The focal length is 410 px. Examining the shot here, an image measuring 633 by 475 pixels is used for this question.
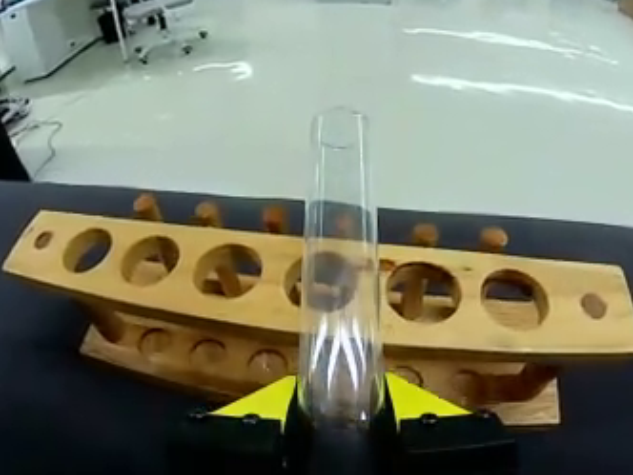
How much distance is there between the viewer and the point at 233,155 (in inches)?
65.98

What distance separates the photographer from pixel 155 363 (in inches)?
7.08

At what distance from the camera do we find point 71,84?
2482 mm

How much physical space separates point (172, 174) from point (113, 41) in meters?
2.393

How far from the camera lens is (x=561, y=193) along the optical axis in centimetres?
143.8

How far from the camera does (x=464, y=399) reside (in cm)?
15.9

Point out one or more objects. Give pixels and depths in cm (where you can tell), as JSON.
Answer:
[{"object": "wooden rack", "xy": [464, 329], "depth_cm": 10.5}, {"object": "clear glass test tube", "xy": [336, 285]}]

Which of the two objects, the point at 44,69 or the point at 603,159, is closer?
the point at 603,159

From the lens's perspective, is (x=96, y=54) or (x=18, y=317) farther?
(x=96, y=54)

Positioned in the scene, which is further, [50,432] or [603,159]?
[603,159]

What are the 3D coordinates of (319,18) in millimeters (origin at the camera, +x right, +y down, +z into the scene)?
(-8, -1755, 2896)

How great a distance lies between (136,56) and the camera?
8.654 ft

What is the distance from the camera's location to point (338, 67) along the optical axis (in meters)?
2.227

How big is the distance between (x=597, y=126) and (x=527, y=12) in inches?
82.19

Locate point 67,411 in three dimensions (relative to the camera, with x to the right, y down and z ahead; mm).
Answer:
(-133, 91, 169)

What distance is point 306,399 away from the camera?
92 mm

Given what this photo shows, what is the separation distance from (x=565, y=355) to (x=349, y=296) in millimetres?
67

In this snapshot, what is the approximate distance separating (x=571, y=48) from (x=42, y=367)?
358.9cm
